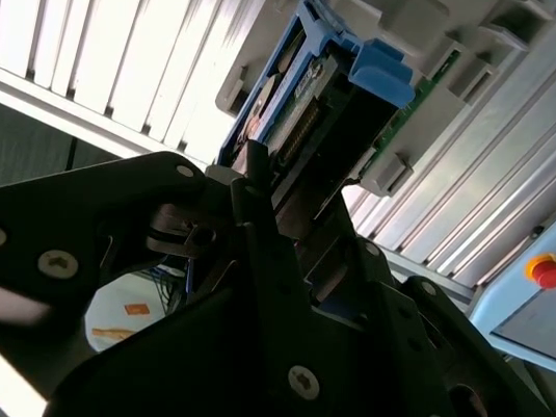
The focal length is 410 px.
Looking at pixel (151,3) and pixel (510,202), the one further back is pixel (510,202).
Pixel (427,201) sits 0.456 meters from the camera.
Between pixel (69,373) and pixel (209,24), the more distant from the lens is pixel (209,24).
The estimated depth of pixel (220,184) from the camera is 0.119 meters.
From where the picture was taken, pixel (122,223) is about 0.092 meters away.
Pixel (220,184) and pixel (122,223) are 0.034 meters apart.
